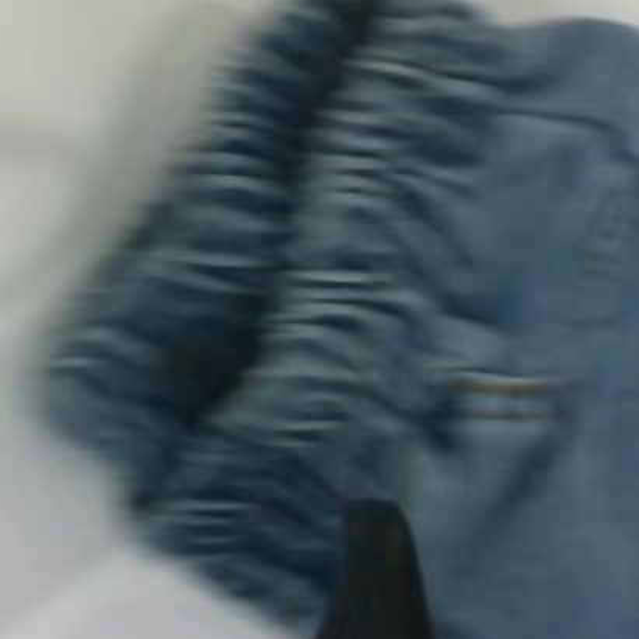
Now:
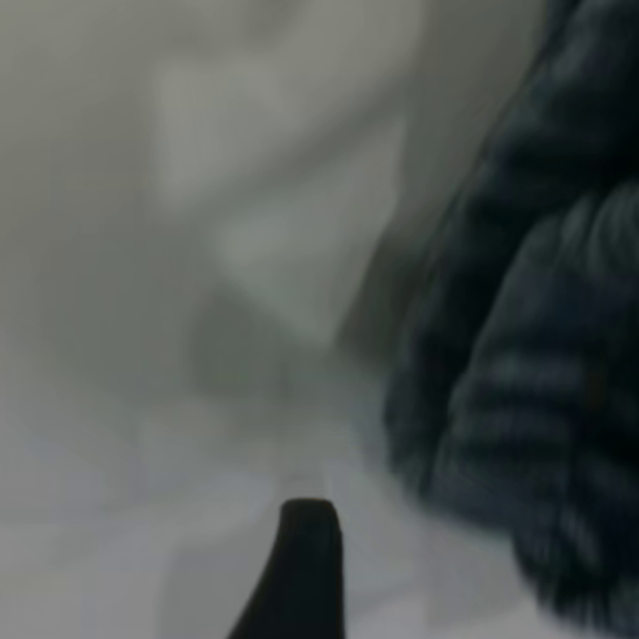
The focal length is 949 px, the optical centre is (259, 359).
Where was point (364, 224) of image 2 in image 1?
[83, 262]
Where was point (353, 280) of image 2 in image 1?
[68, 294]
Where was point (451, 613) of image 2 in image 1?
[90, 555]
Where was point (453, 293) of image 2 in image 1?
[120, 303]
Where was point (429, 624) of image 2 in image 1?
[72, 558]
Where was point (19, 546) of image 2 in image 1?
out of view
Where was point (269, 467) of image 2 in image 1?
out of view
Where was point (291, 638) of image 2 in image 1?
on the gripper
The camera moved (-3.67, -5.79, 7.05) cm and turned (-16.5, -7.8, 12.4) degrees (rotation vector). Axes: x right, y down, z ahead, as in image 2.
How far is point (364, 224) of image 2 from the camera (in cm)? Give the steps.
Same point in image 1: (83, 262)
Lens distortion: small
Without the rotation = (83, 262) rotated by (16.5, 7.8, -12.4) degrees = (158, 5)
Parallax in y = 5 - 224 = -219 px
Pixels from centre = 5 - 359 = -354 px
Depth = (focal length · move down - pixels from centre · move ahead) / parallax = (949 · (-5.79) - (-354) · 7.05) / (-219) = (-5494.71 - (-2495.7)) / (-219) = -2999.01 / (-219) = 13.7 cm
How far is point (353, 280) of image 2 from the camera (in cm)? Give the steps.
Same point in image 1: (68, 294)
Lens distortion: small
Without the rotation = (68, 294) rotated by (16.5, 7.8, -12.4) degrees = (152, 43)
Parallax in y = 43 - 280 = -237 px
Pixels from centre = 43 - 359 = -316 px
Depth = (focal length · move down - pixels from centre · move ahead) / parallax = (949 · (-5.79) - (-316) · 7.05) / (-237) = (-5494.71 - (-2227.8)) / (-237) = -3266.91 / (-237) = 13.8 cm
